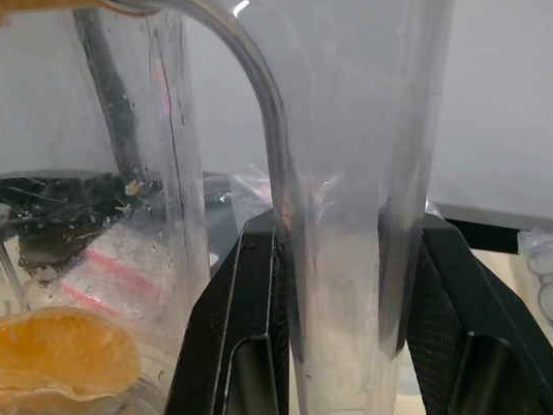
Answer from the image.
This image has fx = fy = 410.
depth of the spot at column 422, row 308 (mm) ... 71
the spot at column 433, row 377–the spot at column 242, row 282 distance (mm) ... 37
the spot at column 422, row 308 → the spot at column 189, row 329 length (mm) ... 40
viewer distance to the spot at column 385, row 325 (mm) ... 77
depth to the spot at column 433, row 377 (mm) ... 68
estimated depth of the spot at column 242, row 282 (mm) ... 66
